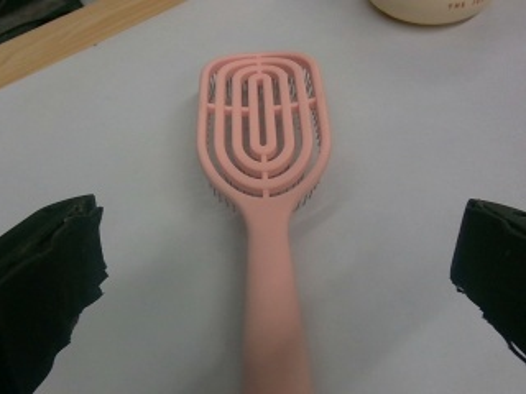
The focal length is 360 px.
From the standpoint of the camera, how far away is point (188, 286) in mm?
188

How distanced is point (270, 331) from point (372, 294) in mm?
63

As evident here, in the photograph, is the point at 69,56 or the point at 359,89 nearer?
the point at 359,89

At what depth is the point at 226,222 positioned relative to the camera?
0.674 feet

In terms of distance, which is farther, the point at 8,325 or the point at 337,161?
the point at 337,161

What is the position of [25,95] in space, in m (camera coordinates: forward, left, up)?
(0.267, 0.185, 0.079)

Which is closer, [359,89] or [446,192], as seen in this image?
[446,192]

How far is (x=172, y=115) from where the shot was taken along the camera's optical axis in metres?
0.249

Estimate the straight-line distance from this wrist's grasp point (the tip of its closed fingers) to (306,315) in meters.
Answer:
0.085

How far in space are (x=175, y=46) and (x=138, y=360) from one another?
233 millimetres

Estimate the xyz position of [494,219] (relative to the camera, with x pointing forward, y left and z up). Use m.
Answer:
(0.070, -0.044, -0.004)

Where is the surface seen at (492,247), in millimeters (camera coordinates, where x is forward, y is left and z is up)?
(71, -44, -10)

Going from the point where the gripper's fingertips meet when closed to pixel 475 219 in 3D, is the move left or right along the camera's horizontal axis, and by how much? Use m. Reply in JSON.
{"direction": "right", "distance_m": 0.040}

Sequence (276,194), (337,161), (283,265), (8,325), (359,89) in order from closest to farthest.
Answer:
(8,325), (283,265), (276,194), (337,161), (359,89)

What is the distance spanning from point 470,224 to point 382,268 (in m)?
0.119

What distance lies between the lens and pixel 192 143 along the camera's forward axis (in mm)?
235

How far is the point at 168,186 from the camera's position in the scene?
219mm

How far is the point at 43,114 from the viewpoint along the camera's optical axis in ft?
0.841

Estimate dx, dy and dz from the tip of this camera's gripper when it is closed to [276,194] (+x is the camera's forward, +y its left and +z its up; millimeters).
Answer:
(76, -4, 9)

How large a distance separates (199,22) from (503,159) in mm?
247

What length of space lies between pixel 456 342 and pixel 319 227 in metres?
0.084

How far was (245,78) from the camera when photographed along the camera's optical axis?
219 millimetres

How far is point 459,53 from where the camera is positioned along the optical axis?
26.5 cm

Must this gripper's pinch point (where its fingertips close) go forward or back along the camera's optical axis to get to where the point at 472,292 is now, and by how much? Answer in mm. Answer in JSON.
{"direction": "back", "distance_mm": 37}

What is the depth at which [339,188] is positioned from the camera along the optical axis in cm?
21.4

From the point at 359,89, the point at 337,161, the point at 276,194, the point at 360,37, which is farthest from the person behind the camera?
the point at 360,37

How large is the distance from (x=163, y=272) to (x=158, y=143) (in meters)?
0.091
